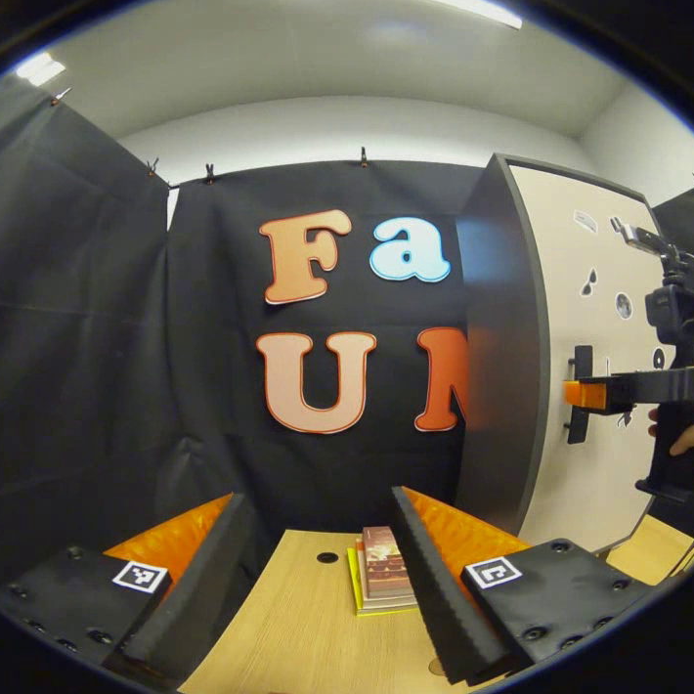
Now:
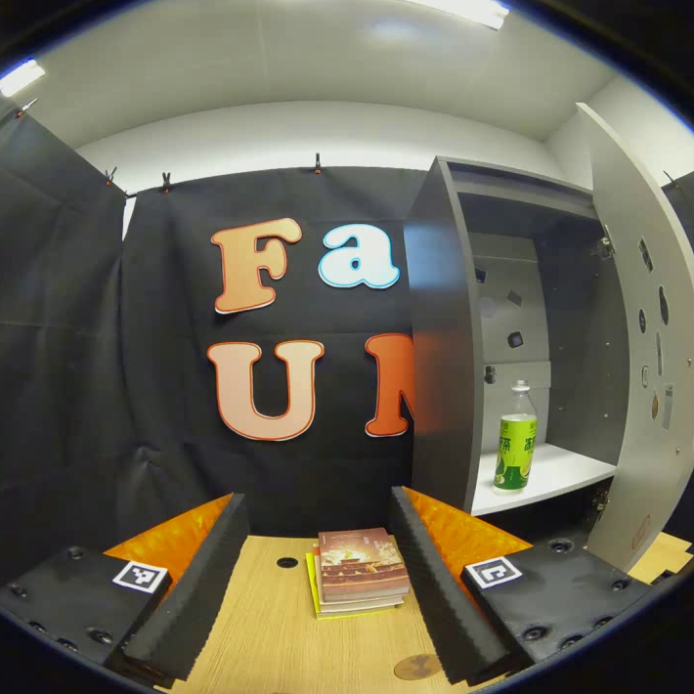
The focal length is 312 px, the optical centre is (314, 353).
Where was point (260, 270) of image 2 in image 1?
[311, 261]
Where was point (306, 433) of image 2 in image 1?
[355, 426]
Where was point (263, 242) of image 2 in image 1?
[313, 234]
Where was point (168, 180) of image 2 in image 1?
[212, 171]
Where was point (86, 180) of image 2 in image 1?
[129, 169]
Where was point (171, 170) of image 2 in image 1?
[215, 162]
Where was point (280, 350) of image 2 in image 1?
[331, 342]
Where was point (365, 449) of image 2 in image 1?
[414, 443]
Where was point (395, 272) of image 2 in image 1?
[446, 266]
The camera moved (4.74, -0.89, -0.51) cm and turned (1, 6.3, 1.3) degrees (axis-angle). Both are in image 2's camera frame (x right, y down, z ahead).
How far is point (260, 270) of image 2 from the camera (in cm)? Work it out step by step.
Match in image 1: (311, 261)
Lens distortion: too large to triangulate
Estimated depth ≈ 87.4 cm
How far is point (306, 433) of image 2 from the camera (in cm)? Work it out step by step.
Match in image 1: (355, 426)
Lens distortion: too large to triangulate
Estimated depth ≈ 82.2 cm
